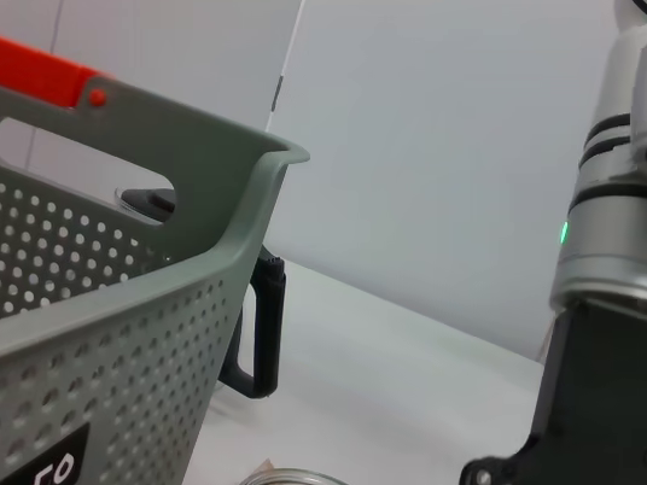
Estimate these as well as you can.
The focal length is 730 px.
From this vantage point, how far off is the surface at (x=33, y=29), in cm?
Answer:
91.8 cm
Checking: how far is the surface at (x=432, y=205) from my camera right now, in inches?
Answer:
32.1 in
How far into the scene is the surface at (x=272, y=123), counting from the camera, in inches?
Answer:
33.7 in
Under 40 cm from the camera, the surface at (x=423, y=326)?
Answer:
nope
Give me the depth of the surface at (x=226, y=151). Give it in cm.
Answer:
35.1 cm
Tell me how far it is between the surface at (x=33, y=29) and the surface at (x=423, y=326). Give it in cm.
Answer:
59.6 cm
